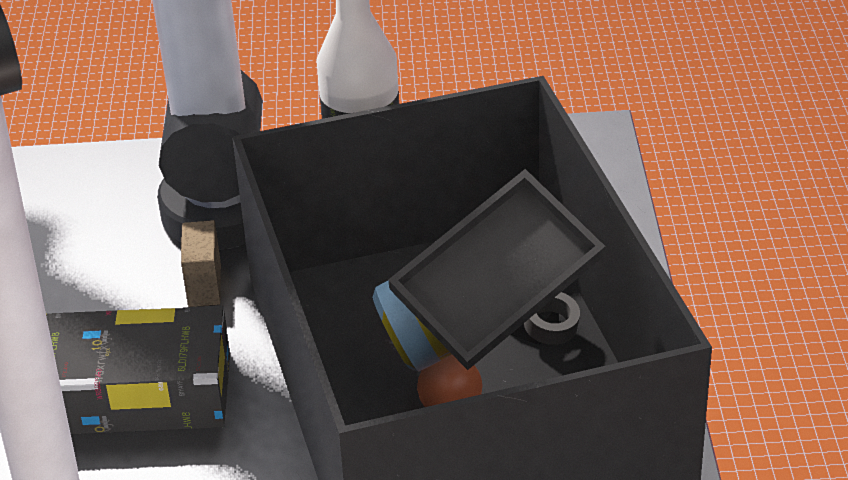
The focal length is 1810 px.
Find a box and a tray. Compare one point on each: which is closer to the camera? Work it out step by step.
Box: at (200, 263), depth ≈ 169.7 cm
Tray: at (496, 268), depth ≈ 152.2 cm
Comparison: 152.2 < 169.7
Closer to the camera: tray
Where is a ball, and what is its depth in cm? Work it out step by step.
Location: (448, 382)
Edges: (417, 386), (478, 372)
Size in pixels = √((478 − 417)² + (386 − 372)²) = 63 px
Physical size ≈ 5.4 cm
Distance = focal length × physical size ÷ size in pixels = 1810 × 5.4 ÷ 63 = 155.1 cm
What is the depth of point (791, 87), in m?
3.506
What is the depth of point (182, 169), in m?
1.741
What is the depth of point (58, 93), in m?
3.583
